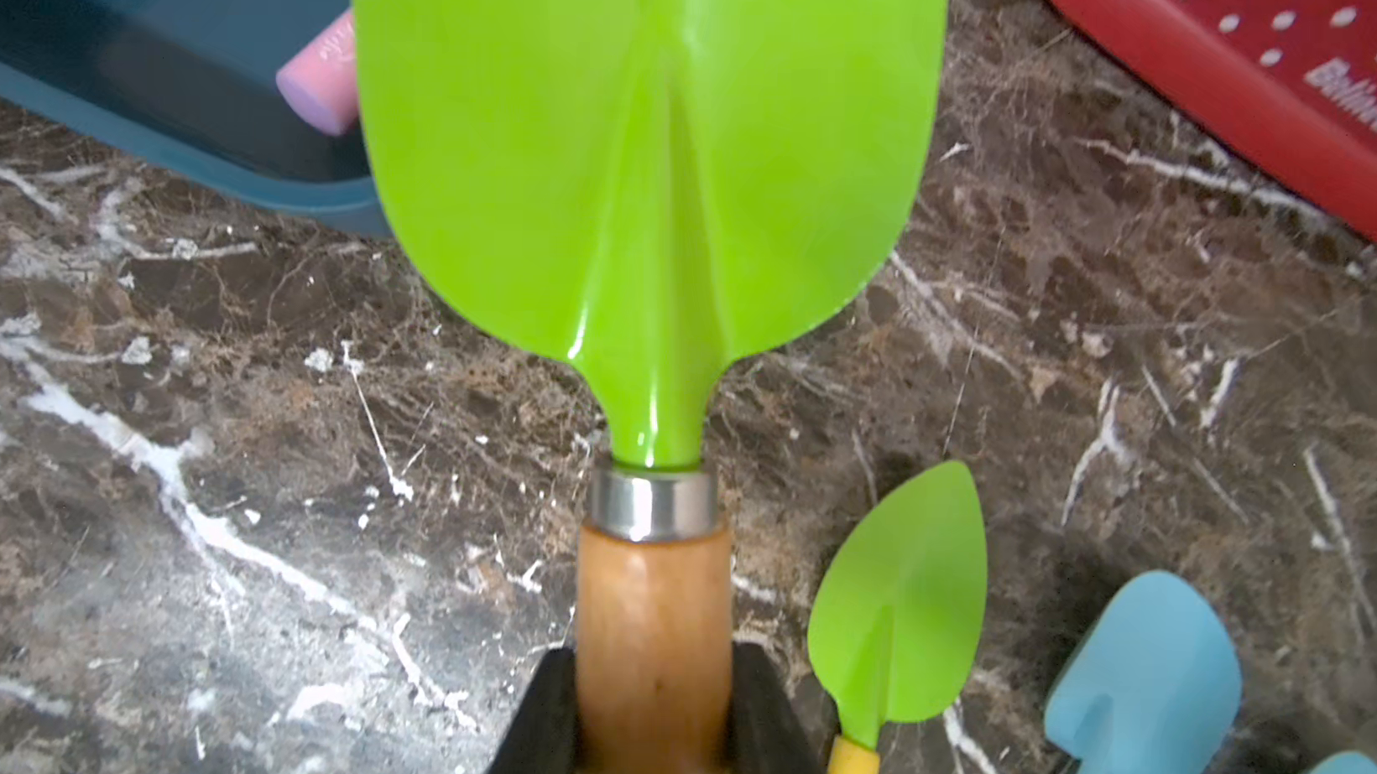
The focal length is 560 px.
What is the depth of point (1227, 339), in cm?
28.5
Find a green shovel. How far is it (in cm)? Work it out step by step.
Position in the image: (900, 603)
Edge pixels: (815, 599), (965, 681)
Span in pixels = √((965 - 815)² + (681 - 599)²) = 171 px
Actual span ≈ 7.1 cm
Depth = focal length · actual span / span in pixels = 560 · 7.1 / 171 = 23.3 cm
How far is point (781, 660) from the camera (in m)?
0.231
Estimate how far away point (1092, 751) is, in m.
0.235
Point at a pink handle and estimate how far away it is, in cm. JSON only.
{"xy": [318, 75], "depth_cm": 19.3}
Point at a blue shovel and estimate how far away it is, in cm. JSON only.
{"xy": [1140, 711], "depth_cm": 23.5}
